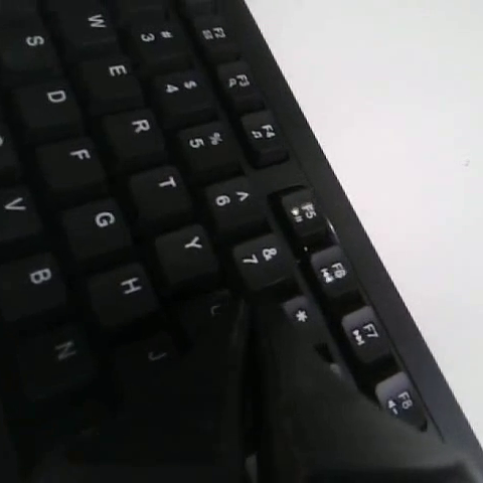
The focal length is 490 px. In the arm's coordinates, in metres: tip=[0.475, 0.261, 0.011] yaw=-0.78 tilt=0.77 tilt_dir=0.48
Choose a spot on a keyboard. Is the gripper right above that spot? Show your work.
Keyboard: at (131, 181)
Going straight down, the gripper lands at: (243, 363)
Offset right in the image ≈ -0.032 m
Offset up in the image ≈ 0.046 m
Image right, in the arm's axes = (cos(yaw), sin(yaw)) = (cos(-0.78), sin(-0.78)) = (0.711, -0.703)
Image up, in the arm's axes = (-sin(yaw), cos(yaw)) = (0.703, 0.711)
Move = offset right × image right + offset up × image up = -0.032 × (0.711, -0.703) + 0.046 × (0.703, 0.711) = (0.010, 0.055) m
Target = tip + move = (0.475, 0.261) + (0.010, 0.055) = (0.485, 0.316) m
Distance to move = √(0.010² + 0.055²) = 0.056 m
Lined up (within 0.02 m)? 0.056 ≥ 0.02, so no
